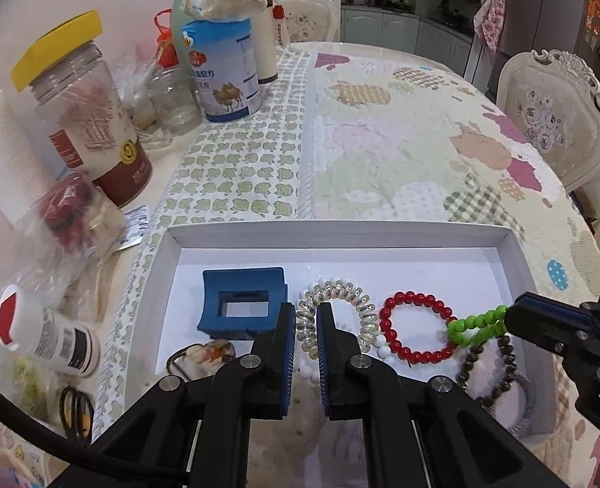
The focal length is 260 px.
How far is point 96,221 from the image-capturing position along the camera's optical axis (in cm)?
21.0

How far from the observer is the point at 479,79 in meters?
1.34

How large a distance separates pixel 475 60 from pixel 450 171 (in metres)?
1.98

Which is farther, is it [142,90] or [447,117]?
[447,117]

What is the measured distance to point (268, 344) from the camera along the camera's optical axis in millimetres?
91

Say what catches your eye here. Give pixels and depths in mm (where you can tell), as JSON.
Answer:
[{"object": "dark brown bead bracelet", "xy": [499, 365]}, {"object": "cream scrunchie", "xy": [203, 352], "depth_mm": 167}, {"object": "red bead bracelet", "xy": [416, 327]}, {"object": "green bracelet", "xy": [474, 325]}, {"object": "paper towel roll", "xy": [4, 158]}, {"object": "white tray", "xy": [336, 238], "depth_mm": 224}]

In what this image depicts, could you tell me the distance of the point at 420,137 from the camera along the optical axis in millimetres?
329

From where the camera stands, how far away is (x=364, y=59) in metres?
0.54

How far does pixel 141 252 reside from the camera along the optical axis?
0.802 feet

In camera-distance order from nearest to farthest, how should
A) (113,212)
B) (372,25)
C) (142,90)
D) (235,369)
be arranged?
(235,369) < (113,212) < (142,90) < (372,25)

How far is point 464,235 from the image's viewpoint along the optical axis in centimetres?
21.3

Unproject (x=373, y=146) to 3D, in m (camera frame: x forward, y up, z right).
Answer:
(0.316, 0.128, 0.095)

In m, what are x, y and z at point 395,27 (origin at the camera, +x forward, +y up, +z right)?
(2.070, 2.469, 1.066)

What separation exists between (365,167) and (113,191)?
316 mm

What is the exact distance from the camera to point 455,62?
163.1 cm

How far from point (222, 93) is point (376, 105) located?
25.0 centimetres

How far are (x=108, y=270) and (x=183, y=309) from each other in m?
0.11

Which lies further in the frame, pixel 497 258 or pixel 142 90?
pixel 142 90
